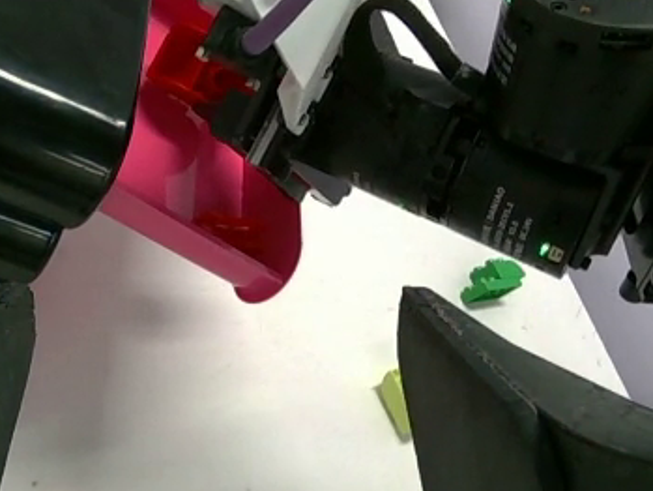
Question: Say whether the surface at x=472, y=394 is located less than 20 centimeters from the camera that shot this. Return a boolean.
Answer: True

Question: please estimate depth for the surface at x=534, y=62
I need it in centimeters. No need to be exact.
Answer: 23 centimeters.

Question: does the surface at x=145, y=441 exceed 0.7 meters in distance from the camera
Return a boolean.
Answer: False

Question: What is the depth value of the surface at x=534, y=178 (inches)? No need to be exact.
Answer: It's roughly 11 inches from the lens.

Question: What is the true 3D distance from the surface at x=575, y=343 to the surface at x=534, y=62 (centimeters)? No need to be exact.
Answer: I get 67 centimeters.

